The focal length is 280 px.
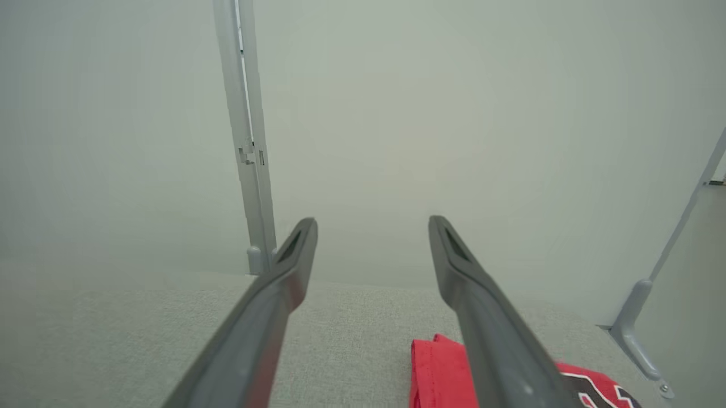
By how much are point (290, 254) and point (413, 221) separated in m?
0.609

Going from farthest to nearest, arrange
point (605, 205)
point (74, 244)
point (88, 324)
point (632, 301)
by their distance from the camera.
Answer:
point (74, 244)
point (632, 301)
point (605, 205)
point (88, 324)

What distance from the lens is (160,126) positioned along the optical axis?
0.652 m

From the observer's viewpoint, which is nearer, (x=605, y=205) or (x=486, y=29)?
(x=486, y=29)

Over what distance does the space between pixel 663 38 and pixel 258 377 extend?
0.816 m

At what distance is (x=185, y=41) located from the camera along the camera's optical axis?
1.891 ft

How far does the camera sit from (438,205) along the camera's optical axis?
2.164 feet

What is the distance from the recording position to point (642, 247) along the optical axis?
649 mm

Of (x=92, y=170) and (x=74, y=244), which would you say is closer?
(x=92, y=170)

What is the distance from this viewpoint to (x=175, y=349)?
0.308 metres

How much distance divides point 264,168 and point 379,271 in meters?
0.395

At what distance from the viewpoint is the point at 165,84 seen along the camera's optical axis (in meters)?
0.614

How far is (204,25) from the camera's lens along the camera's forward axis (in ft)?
1.842

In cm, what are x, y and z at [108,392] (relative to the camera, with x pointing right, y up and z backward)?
(-24.7, -18.5, -25.6)

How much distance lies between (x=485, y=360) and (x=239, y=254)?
0.806m

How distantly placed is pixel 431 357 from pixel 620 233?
653 millimetres

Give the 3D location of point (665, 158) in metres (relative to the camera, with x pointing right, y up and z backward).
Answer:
(0.649, 0.094, -0.570)

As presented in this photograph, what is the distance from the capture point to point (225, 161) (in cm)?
67.2

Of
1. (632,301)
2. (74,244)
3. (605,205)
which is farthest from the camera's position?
(74,244)

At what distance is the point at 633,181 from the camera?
1.951 ft

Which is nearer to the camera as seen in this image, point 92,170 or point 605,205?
point 605,205

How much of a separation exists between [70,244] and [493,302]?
120.0 cm

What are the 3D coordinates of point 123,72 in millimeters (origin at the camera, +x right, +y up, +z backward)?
(-543, 294, -611)
